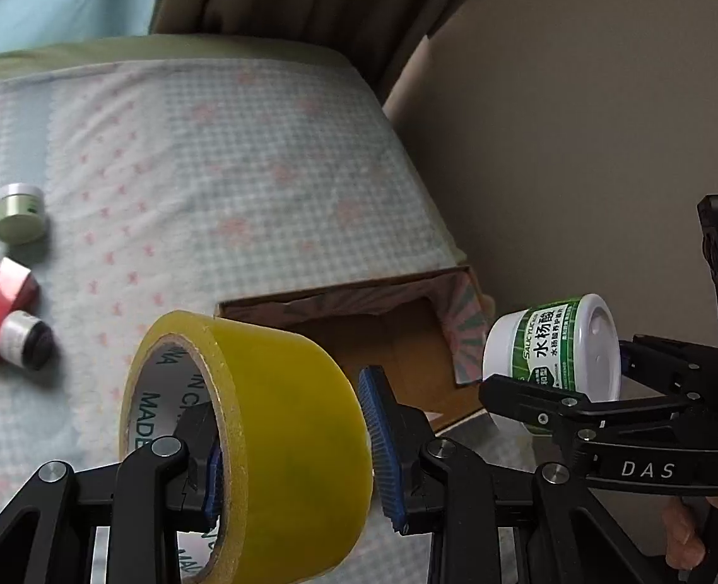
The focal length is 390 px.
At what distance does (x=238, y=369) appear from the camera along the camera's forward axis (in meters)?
0.084

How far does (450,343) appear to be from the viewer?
0.525m

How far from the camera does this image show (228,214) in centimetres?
46.6

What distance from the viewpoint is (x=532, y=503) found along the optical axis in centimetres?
6.9

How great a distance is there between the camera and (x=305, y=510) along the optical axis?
0.251ft

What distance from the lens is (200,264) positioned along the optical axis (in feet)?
1.400

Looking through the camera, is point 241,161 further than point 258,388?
Yes

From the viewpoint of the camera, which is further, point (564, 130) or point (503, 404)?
point (564, 130)

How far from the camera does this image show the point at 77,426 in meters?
0.303

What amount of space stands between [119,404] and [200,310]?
0.140 m

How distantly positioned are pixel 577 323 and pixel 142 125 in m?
0.551

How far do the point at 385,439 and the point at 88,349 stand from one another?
382 mm

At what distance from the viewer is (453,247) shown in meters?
0.656

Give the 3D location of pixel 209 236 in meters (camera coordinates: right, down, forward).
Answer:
(-0.180, -0.067, 0.443)

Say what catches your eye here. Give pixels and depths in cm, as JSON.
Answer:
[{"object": "green jar", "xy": [19, 213], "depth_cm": 28.3}, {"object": "white-lidded green-labelled jar", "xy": [551, 361], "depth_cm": 15.7}, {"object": "yellow tape roll", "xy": [280, 446], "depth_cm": 7.7}]

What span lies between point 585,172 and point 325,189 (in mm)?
450

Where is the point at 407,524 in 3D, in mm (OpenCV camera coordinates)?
(11, 47, 68)

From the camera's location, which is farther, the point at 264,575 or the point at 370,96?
the point at 370,96
